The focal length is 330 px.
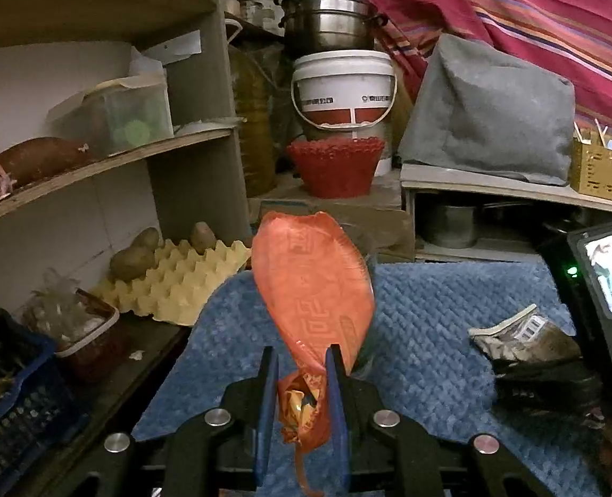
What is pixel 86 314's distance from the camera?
40.4cm

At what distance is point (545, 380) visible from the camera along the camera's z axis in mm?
140

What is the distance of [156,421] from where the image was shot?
0.732 feet

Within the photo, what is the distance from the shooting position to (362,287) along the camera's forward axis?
16.6 centimetres

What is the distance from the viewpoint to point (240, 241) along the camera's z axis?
727mm

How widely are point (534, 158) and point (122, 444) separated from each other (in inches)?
35.15

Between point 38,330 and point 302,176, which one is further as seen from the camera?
point 302,176

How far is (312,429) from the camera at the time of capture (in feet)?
0.348

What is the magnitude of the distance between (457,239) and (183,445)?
0.862 metres

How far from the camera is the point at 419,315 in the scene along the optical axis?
1.037 feet

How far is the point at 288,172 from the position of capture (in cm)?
99.5

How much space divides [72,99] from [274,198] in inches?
18.96

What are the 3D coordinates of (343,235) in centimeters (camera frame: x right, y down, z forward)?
(2.1, -0.8, 18.7)

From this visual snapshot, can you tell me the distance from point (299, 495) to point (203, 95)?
0.694 metres

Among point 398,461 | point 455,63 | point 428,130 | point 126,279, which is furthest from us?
point 428,130

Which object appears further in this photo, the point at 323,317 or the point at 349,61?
the point at 349,61

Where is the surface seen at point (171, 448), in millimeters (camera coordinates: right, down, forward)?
(-30, 44, 59)

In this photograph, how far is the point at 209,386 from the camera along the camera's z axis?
26.0 centimetres

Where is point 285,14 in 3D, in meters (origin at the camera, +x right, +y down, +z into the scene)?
(-0.056, -0.690, 0.783)

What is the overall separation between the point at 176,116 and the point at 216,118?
0.103 meters

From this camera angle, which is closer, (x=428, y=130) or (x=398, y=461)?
(x=398, y=461)

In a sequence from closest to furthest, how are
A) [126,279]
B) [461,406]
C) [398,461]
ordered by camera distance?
[398,461] < [461,406] < [126,279]

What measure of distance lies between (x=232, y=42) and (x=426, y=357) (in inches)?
35.87
